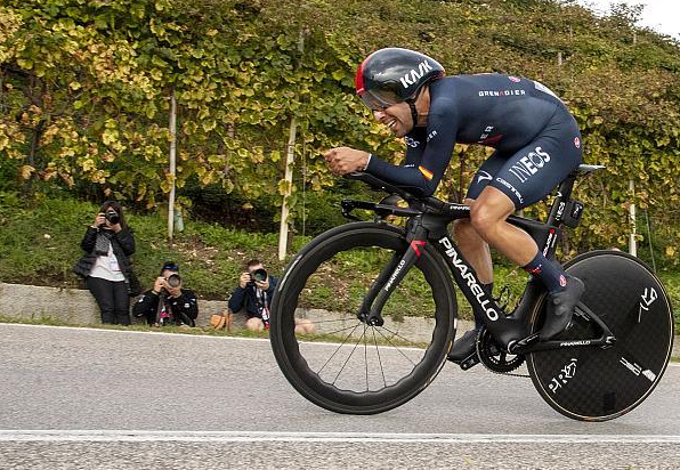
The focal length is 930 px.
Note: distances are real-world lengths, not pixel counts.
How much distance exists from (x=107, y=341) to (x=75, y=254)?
3.14 meters

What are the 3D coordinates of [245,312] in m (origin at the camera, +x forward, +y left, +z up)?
(9.19, 0.93, -0.76)

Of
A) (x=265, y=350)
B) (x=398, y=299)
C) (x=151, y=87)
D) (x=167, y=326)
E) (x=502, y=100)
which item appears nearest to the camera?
(x=502, y=100)

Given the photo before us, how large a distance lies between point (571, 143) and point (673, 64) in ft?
67.9

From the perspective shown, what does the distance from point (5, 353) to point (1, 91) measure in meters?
5.07

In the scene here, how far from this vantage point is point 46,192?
1103 cm

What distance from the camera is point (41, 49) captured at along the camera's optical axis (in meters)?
9.86

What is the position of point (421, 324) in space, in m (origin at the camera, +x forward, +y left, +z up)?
(9.41, -0.83, -0.91)

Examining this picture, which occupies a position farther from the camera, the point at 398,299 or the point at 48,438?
the point at 398,299

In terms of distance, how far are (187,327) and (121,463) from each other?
16.9ft

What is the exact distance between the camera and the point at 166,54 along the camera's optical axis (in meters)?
10.2

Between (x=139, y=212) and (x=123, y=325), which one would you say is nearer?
(x=123, y=325)

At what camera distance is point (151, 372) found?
5540mm

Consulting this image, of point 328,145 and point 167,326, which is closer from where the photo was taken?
point 167,326

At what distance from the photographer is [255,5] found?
10592mm

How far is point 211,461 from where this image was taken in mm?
3458

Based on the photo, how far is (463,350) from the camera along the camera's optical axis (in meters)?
4.65

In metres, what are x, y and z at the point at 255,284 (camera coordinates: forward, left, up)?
(9.14, 0.83, -0.49)

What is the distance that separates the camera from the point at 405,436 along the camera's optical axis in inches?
162

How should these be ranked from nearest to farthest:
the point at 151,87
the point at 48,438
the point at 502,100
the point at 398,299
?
the point at 48,438 → the point at 502,100 → the point at 398,299 → the point at 151,87

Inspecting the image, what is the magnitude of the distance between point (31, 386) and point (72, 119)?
19.3ft

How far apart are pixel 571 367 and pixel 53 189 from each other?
8.11 meters

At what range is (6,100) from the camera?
1006 cm
